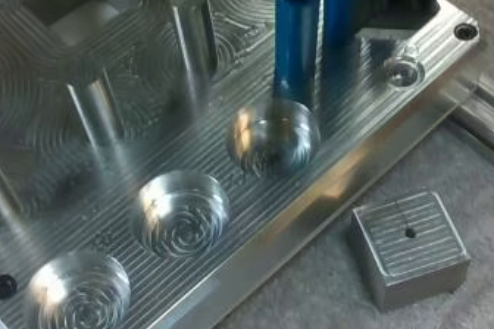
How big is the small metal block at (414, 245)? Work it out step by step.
Actual size ≈ 4.4 cm
Edge pixels: (359, 263), (456, 232)
Apparent size = √((456 - 359)² + (263 - 232)²) = 102 px
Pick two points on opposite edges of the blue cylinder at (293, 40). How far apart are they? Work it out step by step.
Actual size ≈ 1.7 cm
Edge pixels: (275, 40), (316, 40)
Apparent size = 316 - 275 = 41 px
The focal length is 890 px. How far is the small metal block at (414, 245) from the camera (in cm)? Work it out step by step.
Depth = focal length · actual size / apparent size = 890 · 4.4 / 102 = 38.4 cm
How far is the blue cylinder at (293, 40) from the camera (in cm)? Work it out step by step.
Depth = focal length · actual size / apparent size = 890 · 1.7 / 41 = 36.9 cm
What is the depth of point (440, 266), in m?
0.376
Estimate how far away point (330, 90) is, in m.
0.394
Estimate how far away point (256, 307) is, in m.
0.401
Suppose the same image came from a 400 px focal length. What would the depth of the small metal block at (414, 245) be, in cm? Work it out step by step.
Depth = focal length · actual size / apparent size = 400 · 4.4 / 102 = 17.3 cm
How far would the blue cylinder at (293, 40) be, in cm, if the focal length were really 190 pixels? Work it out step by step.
Depth = focal length · actual size / apparent size = 190 · 1.7 / 41 = 7.9 cm
